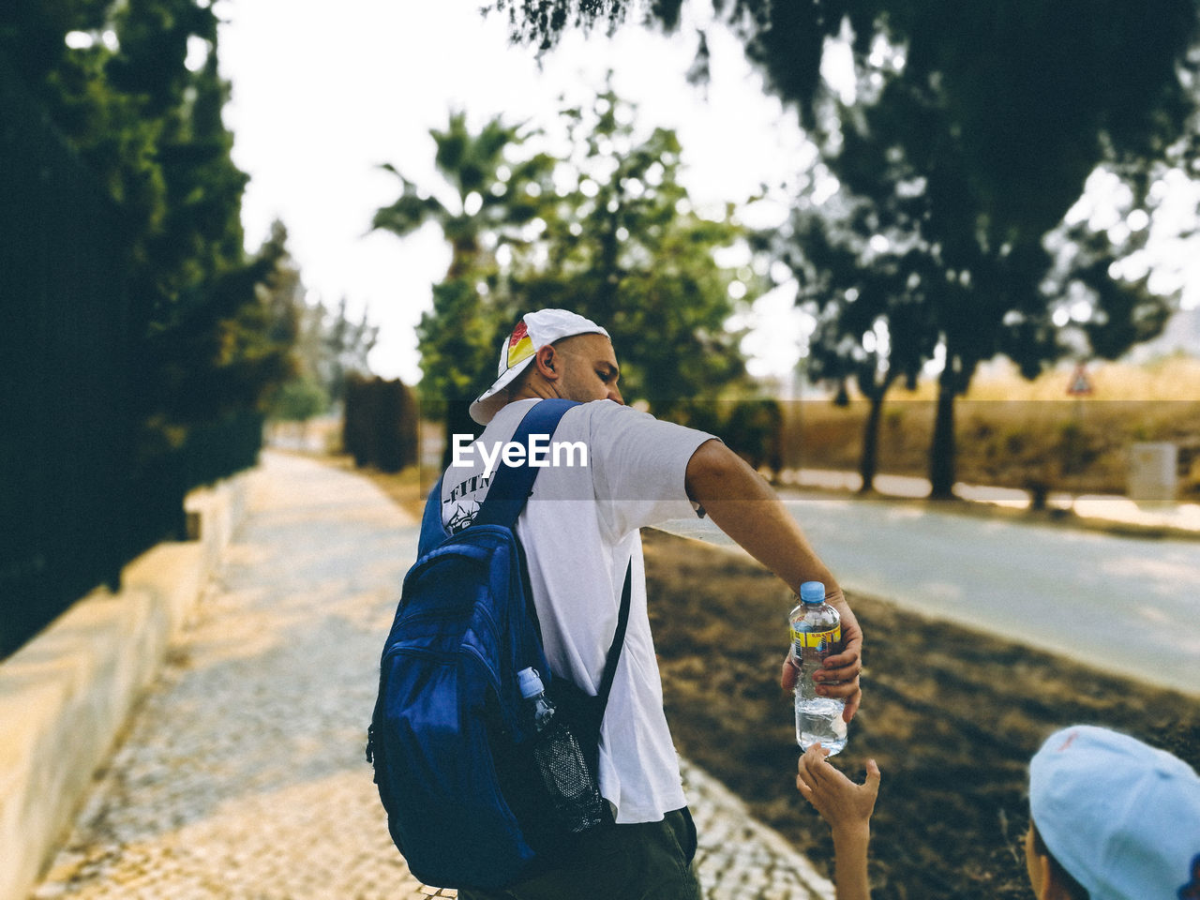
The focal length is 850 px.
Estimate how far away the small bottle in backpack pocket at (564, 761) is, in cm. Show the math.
Endpoints: (522, 669), (588, 830)
Real size ~ 29.1 cm
Apparent size = sqrt((588 - 522)**2 + (830 - 669)**2) = 174 px
Depth = focal length * real size / apparent size = 850 * 29.1 / 174 = 142.2 cm
